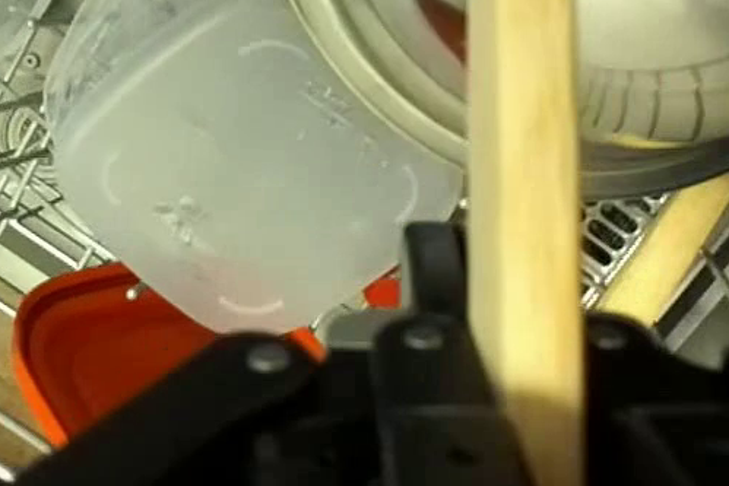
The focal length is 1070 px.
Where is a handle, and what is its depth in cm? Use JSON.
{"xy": [523, 9], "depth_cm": 12.6}
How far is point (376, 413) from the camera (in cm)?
11.7
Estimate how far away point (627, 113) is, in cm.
34.8
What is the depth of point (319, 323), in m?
0.477
